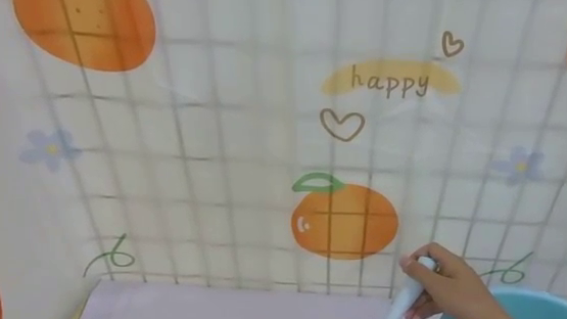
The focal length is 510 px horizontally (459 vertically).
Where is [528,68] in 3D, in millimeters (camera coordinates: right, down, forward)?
(279, -115, 552)

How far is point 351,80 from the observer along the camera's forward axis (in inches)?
23.63

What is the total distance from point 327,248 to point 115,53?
0.40m

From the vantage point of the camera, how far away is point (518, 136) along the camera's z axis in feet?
1.96

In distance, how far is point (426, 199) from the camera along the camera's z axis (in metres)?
0.69

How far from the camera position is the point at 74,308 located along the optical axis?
2.701 ft

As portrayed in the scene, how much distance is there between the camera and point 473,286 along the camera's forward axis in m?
0.49

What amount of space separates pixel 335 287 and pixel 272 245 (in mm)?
146

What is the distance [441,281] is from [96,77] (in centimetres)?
48.9

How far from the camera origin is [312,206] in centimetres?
72.0

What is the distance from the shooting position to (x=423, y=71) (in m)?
0.58

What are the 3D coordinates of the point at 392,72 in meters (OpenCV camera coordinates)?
(0.128, -0.111, 0.586)

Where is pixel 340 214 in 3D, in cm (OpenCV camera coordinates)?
(8.5, 8.9, 72.4)

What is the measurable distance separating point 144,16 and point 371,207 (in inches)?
15.02

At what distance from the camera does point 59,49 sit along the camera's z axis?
65.7cm

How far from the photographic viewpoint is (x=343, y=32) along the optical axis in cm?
57.3
